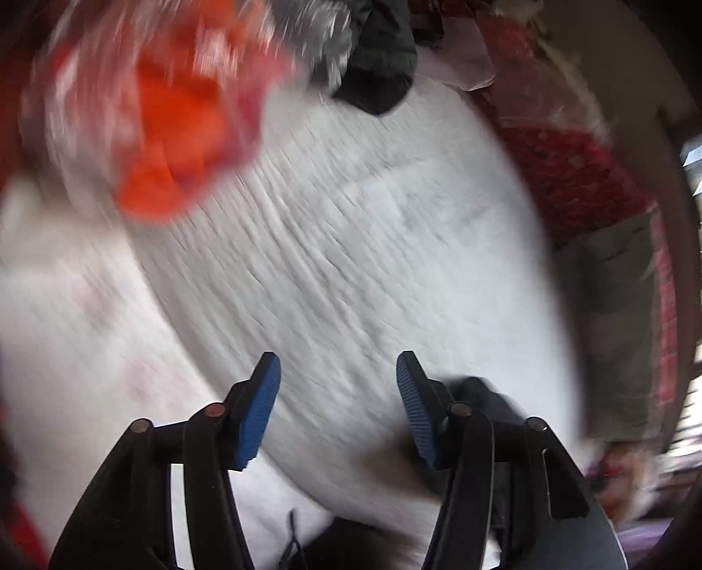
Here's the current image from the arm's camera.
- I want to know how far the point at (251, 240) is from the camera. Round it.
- 19 cm
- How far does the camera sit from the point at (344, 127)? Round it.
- 23 cm
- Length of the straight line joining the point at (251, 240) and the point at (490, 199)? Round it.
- 32 cm
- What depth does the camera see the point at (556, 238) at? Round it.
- 49 cm
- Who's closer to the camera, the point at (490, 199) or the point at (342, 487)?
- The point at (342, 487)
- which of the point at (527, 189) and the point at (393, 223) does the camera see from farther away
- The point at (527, 189)
